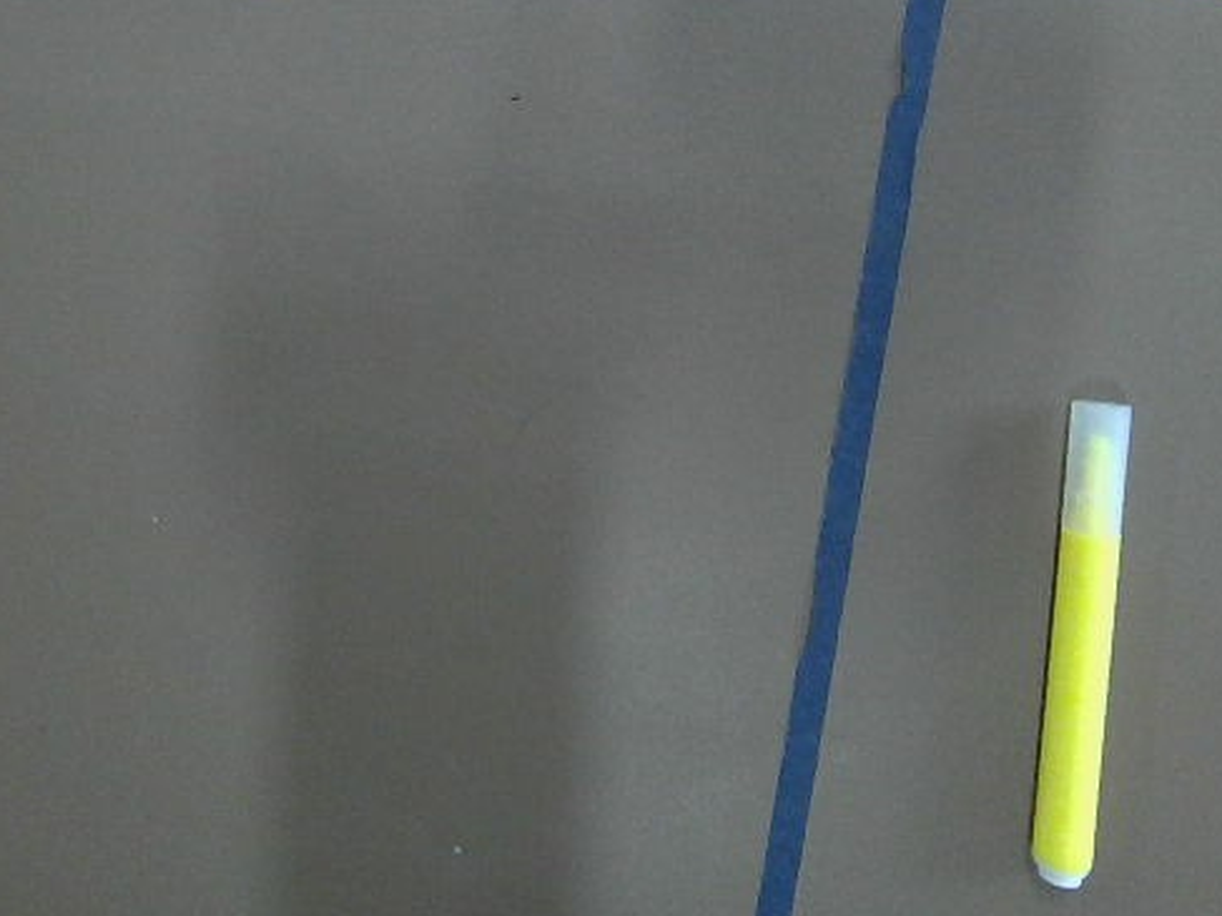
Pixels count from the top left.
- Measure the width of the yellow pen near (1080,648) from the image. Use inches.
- Edge to edge, the yellow pen near (1080,648) spans 0.7 in.
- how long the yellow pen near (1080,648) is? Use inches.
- Along its longest axis, the yellow pen near (1080,648) measures 5.4 in.
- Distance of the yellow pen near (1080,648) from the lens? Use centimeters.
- From the viewpoint of this photo, the yellow pen near (1080,648) is 32.0 cm away.
